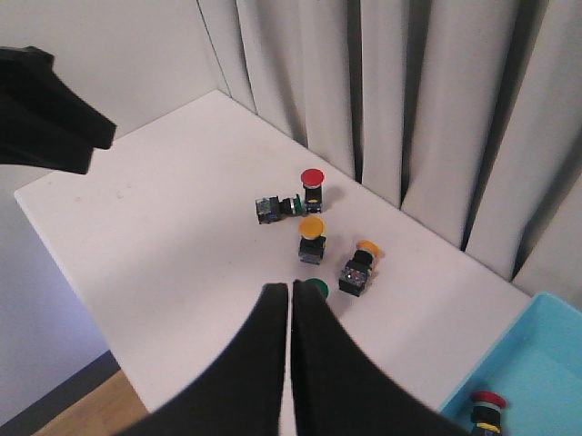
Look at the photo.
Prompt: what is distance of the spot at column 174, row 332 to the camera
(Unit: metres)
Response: Its depth is about 0.656 m.

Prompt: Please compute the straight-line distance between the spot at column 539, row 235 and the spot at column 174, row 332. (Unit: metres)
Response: Just about 0.518 m.

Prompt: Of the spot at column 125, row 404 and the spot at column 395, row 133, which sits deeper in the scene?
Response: It's the spot at column 125, row 404.

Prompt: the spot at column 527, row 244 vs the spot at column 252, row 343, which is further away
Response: The spot at column 527, row 244 is deeper.

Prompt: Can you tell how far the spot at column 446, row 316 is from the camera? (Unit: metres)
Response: Somewhere near 0.638 m.

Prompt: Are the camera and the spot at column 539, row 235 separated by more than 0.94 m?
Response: nope

